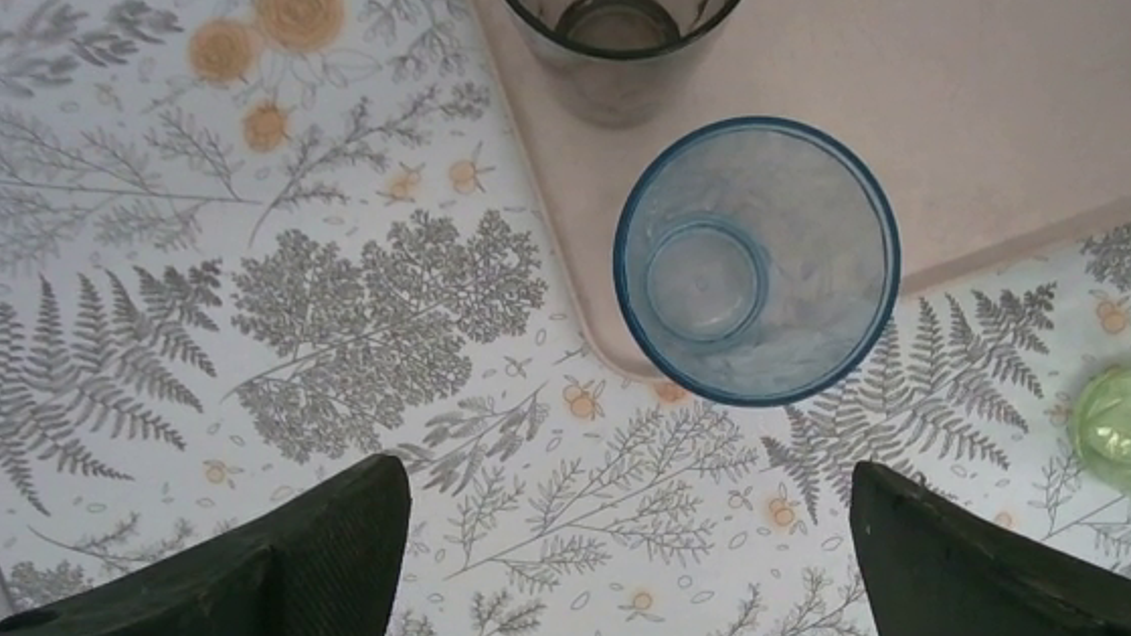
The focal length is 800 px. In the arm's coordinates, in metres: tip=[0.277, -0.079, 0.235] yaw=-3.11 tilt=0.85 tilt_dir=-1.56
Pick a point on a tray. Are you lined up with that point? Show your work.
Tray: pixel (1042, 59)
Going straight down, the gripper lands at: (621, 404)
Error right in the image ≈ 0.195 m
Error up in the image ≈ 0.160 m
Image right, in the arm's axes = (cos(yaw), sin(yaw)) = (cos(-3.11), sin(-3.11)) = (-1.000, -0.032)
Image up, in the arm's axes = (-sin(yaw), cos(yaw)) = (0.032, -1.000)
Move = error right · image right + error up · image up = 0.195 · (-1.000, -0.032) + 0.160 · (0.032, -1.000) = (-0.190, -0.166) m
New position = tip + move = (0.277, -0.079) + (-0.190, -0.166) = (0.087, -0.245) m
Distance to move = √((-0.190)² + (-0.166)²) = 0.252 m
Lined up (within 0.02 m)? 0.252 ≥ 0.02, so no
